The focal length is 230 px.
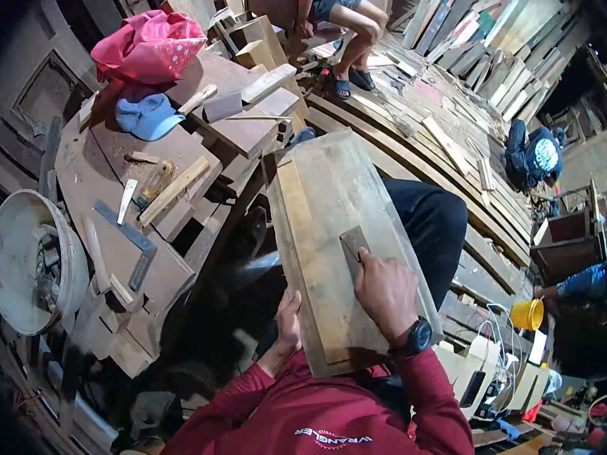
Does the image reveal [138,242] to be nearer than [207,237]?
Yes

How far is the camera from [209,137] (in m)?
0.56

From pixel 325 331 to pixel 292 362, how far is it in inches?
3.92

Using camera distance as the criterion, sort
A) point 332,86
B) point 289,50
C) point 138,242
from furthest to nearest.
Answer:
1. point 332,86
2. point 289,50
3. point 138,242

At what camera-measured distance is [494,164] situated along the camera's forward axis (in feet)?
5.64

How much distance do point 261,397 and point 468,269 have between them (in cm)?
164.7

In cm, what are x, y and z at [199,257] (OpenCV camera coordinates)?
(-33.0, 9.5, 67.8)

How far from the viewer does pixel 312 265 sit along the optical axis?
19.14 inches

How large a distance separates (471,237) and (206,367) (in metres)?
1.87

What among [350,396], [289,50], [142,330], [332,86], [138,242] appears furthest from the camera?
[332,86]

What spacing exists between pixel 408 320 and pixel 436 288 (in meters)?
0.20

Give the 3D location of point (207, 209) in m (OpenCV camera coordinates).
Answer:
(-0.303, -0.054, 0.689)

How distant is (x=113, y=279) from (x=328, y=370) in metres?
0.51

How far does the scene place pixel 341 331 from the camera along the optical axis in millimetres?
410

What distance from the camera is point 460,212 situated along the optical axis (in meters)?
0.42

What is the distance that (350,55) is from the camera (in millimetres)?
1094

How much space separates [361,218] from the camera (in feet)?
1.58

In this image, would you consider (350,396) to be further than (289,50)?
No

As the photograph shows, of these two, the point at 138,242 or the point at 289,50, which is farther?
the point at 289,50

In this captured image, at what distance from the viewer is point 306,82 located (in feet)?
4.97

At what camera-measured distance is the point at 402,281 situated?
29.6cm

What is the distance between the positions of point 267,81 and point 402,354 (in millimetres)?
677

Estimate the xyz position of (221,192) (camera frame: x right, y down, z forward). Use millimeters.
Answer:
(-243, -103, 654)
